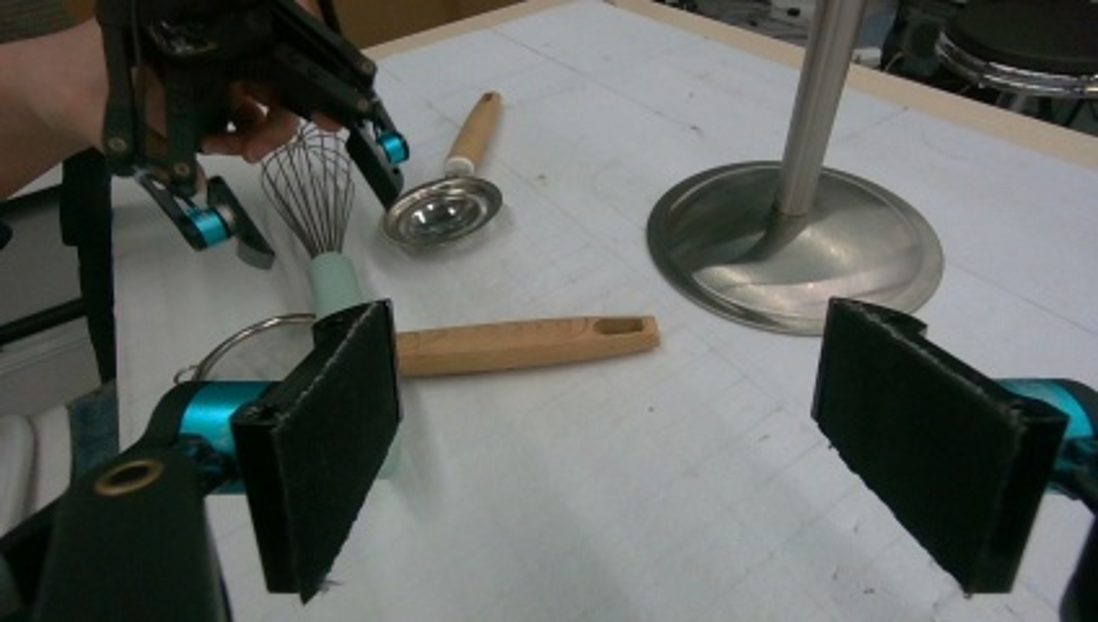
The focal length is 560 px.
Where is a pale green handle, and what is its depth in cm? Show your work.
Position in the image: (332, 278)
Endpoints: (313, 289), (355, 276)
Apparent size = √((355 - 313)² + (289 - 276)²) = 44 px
Actual size ≈ 2.0 cm
Distance from the camera = focal length × actual size / apparent size = 560 × 2.0 / 44 = 25.5 cm
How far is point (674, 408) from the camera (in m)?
0.230
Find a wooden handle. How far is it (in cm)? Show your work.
Position in the image: (501, 345)
Endpoints: (526, 323), (530, 367)
Apparent size = √((530 - 526)² + (367 - 323)²) = 44 px
Actual size ≈ 1.9 cm
Distance from the camera = focal length × actual size / apparent size = 560 × 1.9 / 44 = 24.2 cm
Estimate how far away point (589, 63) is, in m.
0.504
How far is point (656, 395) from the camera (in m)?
0.235
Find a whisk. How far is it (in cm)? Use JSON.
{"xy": [306, 169], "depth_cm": 41.2}
